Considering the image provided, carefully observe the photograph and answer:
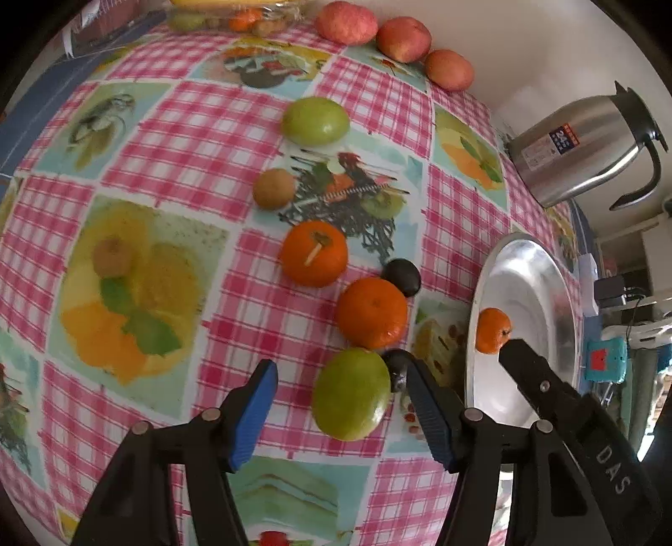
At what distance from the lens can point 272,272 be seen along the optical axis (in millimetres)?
148

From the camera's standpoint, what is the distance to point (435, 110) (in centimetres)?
23.3

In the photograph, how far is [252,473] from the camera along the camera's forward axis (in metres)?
0.12

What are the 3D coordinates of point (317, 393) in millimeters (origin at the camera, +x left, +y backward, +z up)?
(12, -123, -49)

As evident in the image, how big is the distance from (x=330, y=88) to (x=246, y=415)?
0.26 meters

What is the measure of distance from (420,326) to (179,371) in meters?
0.16

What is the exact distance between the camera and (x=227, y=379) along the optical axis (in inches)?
5.09

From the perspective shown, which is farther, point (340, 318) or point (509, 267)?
point (509, 267)

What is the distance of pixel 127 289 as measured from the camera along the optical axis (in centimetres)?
11.5

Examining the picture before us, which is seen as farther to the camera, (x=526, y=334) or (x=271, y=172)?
(x=526, y=334)

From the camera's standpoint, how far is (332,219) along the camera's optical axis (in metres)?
0.17

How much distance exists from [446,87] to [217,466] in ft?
1.43

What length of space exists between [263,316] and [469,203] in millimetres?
214

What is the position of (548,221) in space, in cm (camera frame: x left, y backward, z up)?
(-32.6, -29.5, 11.7)

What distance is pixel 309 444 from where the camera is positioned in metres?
0.14

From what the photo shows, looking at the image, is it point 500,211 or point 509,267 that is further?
point 500,211

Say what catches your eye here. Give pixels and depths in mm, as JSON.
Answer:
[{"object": "green apple", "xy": [350, 395], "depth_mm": 116}]

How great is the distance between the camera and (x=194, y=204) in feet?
0.45
